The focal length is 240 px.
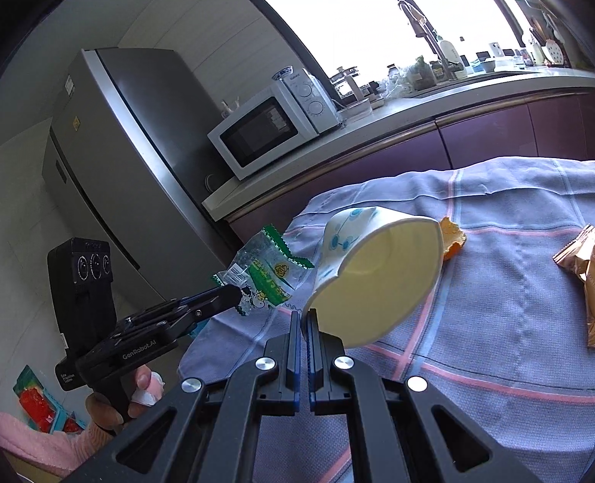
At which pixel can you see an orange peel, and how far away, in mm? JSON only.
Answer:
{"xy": [451, 239], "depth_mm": 184}

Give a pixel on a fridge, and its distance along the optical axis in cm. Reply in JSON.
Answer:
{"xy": [119, 168], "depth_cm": 63.7}

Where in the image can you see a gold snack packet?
(592, 279)

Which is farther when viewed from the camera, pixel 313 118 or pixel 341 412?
pixel 313 118

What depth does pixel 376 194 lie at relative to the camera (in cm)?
34.7

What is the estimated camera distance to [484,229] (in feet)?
0.59

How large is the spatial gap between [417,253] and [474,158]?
1.940 feet

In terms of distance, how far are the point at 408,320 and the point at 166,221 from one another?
2.593 ft

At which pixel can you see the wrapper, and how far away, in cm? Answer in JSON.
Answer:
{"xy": [266, 272], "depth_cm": 18.9}

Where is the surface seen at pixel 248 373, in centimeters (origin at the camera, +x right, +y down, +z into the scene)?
(-1.7, 4.4, 6.9)

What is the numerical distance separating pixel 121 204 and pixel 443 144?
109.9 centimetres

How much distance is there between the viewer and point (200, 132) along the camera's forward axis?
90.2cm

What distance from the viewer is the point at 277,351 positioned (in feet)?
0.28

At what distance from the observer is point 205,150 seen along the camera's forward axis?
0.89 m

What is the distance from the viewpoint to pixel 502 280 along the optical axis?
0.13 metres

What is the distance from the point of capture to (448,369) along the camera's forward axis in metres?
0.11

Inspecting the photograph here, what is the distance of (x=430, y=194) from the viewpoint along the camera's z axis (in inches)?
10.58

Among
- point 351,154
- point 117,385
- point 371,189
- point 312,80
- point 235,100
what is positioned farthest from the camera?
point 235,100

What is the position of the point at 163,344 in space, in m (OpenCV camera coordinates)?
(-0.089, 0.066, 0.125)

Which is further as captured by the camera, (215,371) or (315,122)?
(315,122)

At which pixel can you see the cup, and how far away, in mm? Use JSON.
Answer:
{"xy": [376, 279], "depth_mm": 145}

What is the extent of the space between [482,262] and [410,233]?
105mm
